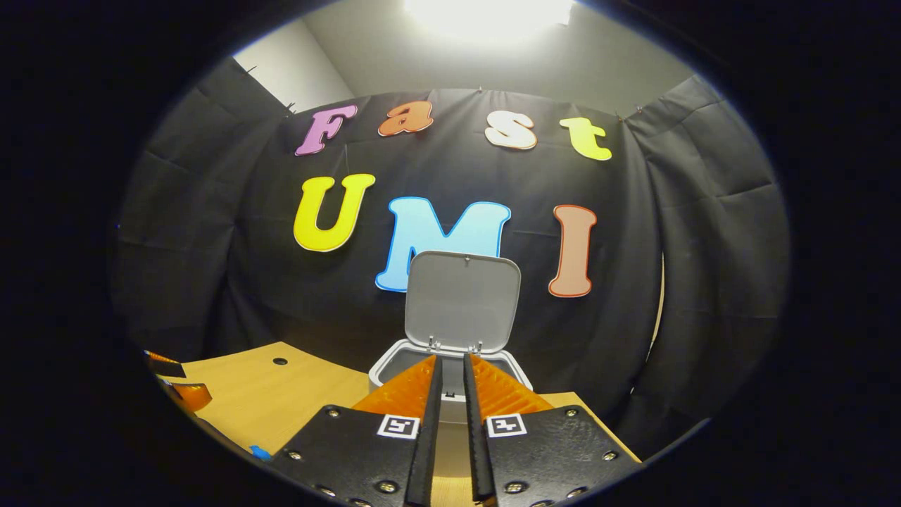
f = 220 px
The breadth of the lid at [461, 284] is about eight inches.
